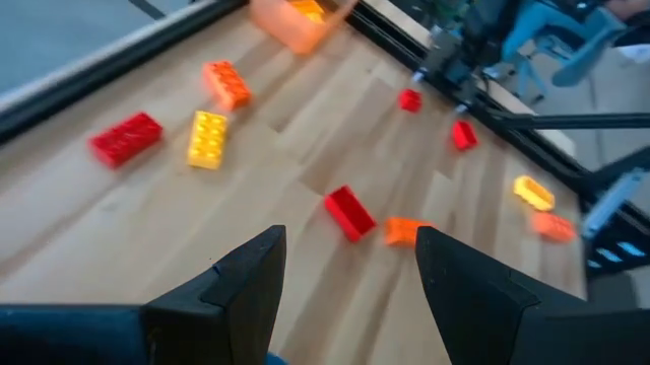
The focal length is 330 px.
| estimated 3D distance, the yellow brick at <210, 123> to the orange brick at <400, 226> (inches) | 10.2 |
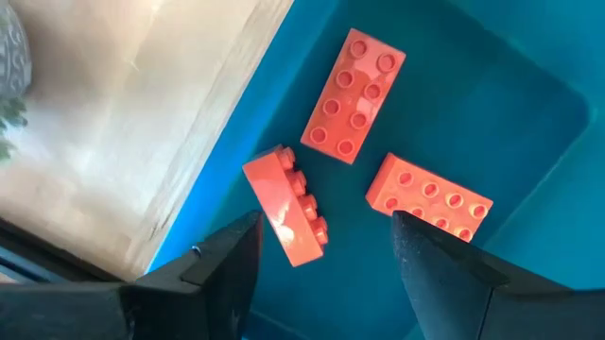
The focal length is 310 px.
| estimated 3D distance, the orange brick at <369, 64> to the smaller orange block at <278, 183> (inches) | 3.1 |
